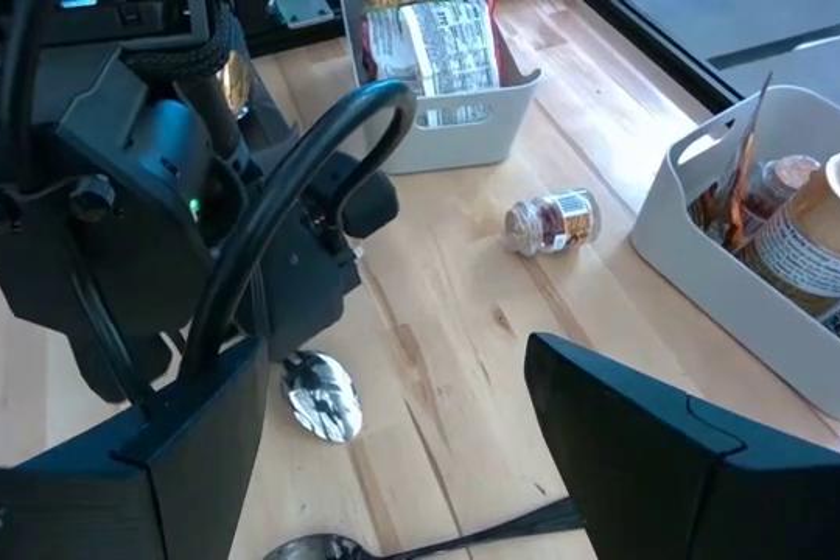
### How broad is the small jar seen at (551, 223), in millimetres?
40 mm

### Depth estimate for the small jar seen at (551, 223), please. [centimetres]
34.9 cm

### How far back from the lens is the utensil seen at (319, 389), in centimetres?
30.4 cm

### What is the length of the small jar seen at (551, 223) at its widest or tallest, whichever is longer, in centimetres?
6.4 cm

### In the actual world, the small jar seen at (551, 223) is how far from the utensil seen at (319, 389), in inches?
7.6 in

